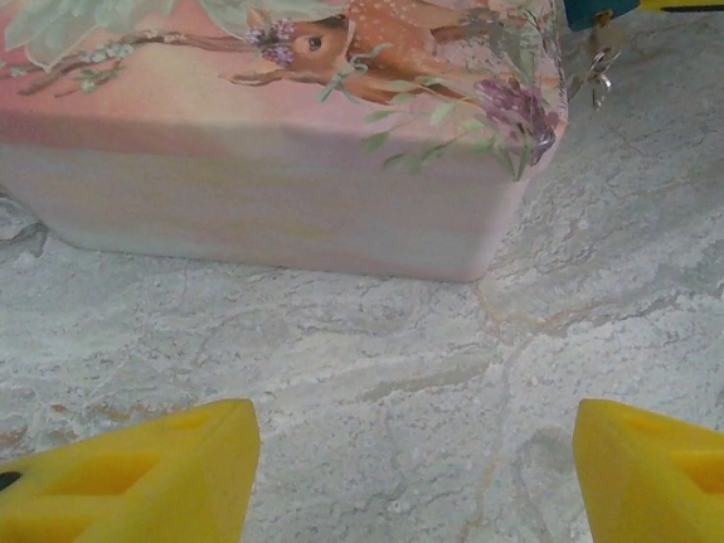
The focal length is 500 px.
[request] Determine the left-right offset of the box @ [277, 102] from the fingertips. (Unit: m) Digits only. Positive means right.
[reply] -0.035
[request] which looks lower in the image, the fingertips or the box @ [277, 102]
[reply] the fingertips
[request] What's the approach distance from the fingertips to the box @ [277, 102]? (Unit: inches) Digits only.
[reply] 2.3
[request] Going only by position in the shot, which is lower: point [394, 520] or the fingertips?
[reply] point [394, 520]
